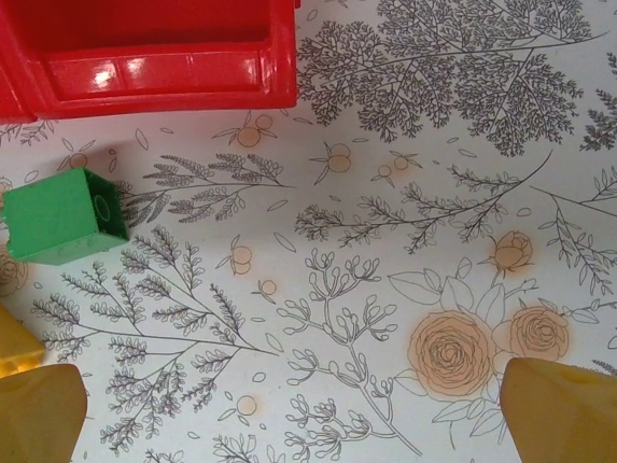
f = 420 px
Sideways direction to move the gripper away from the green lego located at (61, 215)? Answer: right
The red three-compartment container located at (156, 78) doesn't move. Which way, right or left, does the green lego located at (61, 215) need to travel in the image to reach it? Answer: right
